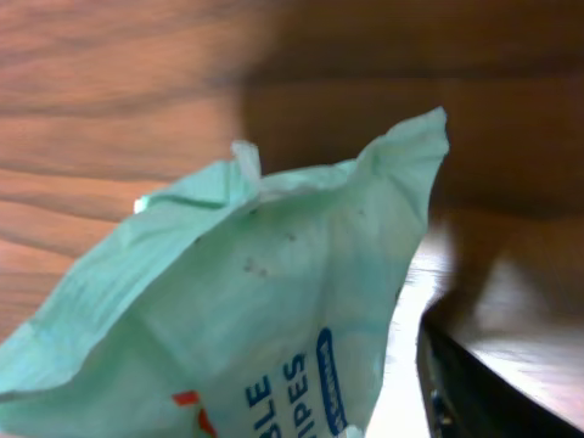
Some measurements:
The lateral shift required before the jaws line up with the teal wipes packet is 15 millimetres to the left.
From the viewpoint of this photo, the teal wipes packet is 62 millimetres away.
